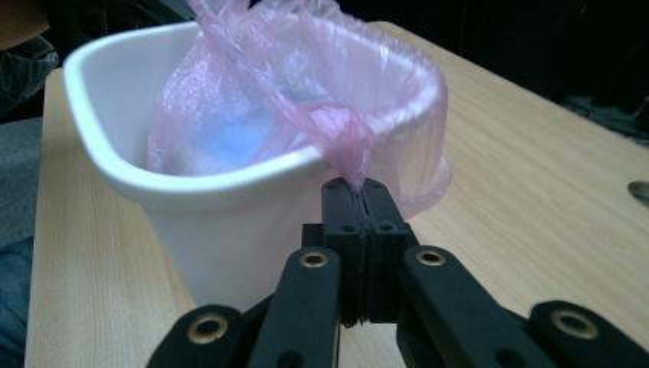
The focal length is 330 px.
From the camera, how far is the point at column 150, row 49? ~6.4 in
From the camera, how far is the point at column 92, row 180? ~12.1 in
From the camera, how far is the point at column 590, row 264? ~10.4 in
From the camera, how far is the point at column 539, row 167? ~13.9 in
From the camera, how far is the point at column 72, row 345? ~7.9 in
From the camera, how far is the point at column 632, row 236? ~11.4 in
